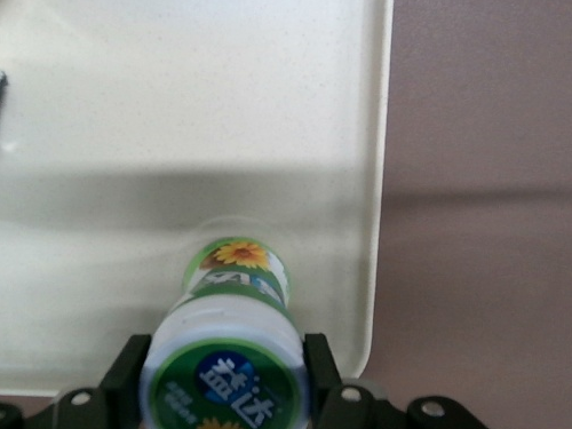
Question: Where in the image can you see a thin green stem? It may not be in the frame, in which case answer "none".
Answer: none

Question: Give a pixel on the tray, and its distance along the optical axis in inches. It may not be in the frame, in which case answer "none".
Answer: column 174, row 96, 7.5 in

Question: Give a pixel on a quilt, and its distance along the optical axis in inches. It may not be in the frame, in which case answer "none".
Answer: none

